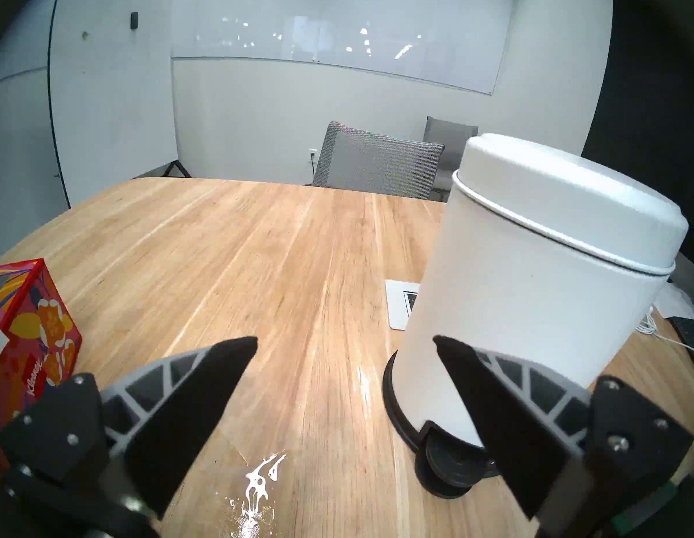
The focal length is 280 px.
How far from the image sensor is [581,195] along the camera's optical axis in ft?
0.379

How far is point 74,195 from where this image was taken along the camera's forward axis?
1.428 m

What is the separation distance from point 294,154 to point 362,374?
2556 mm

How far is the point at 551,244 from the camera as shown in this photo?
131 millimetres

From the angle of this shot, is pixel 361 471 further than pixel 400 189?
No

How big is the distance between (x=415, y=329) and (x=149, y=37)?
2.699m

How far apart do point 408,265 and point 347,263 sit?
4.84 inches

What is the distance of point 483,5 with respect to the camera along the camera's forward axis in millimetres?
1792

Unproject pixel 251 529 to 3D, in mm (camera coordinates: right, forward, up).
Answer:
(-74, 182, -203)

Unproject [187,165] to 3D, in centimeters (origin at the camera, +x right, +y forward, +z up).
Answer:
(-157.6, 261.0, 101.7)

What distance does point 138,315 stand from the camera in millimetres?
348

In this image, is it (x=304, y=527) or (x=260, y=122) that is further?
(x=260, y=122)

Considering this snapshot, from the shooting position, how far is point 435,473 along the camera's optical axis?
210 millimetres

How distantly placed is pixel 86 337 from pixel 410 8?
9.056 ft

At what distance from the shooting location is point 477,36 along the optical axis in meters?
1.935

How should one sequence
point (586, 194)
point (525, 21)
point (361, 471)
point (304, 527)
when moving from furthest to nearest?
point (525, 21)
point (361, 471)
point (304, 527)
point (586, 194)

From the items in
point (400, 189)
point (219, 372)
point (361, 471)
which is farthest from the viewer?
point (400, 189)

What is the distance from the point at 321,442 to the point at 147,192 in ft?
2.567

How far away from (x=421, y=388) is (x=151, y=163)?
2690 millimetres

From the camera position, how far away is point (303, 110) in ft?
7.651

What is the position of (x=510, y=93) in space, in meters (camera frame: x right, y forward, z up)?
(1.395, 2.136, 1.493)

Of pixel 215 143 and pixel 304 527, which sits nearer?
pixel 304 527

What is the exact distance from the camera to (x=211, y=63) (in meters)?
2.128
